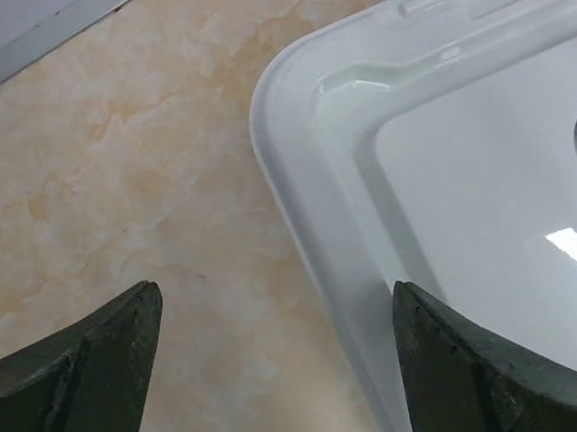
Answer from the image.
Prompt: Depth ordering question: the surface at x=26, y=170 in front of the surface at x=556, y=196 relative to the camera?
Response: no

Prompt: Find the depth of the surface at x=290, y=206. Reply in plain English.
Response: Somewhere near 6.3 inches.

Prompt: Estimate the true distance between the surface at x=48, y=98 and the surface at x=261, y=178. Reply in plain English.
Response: They're about 6.1 inches apart.

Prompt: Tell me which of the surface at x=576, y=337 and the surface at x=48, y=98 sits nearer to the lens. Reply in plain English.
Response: The surface at x=576, y=337 is nearer the lens.

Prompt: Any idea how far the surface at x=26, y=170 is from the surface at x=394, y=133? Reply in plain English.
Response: Best guess: 10.5 inches.

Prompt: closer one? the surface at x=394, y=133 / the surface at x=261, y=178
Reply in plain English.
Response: The closer one is the surface at x=394, y=133.

